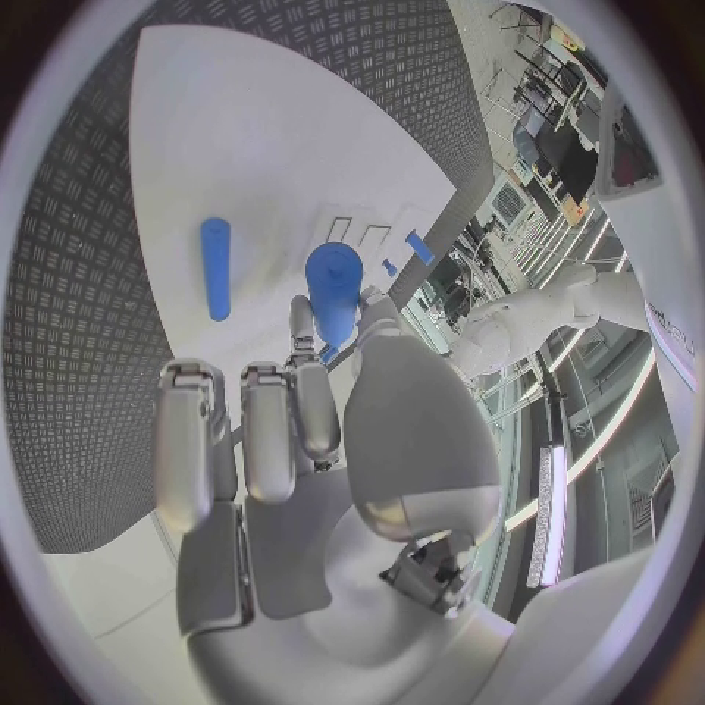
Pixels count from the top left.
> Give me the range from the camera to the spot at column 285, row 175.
Roughly 0.090 metres
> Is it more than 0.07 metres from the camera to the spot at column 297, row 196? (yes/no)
Yes
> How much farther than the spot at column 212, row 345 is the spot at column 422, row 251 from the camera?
Roughly 0.109 metres
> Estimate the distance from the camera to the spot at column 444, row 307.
Roughly 1.744 metres
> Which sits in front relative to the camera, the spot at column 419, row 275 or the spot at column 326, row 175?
The spot at column 326, row 175
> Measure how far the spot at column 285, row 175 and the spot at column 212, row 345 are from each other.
Roughly 0.119 metres
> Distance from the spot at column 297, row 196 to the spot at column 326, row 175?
Roughly 0.023 metres
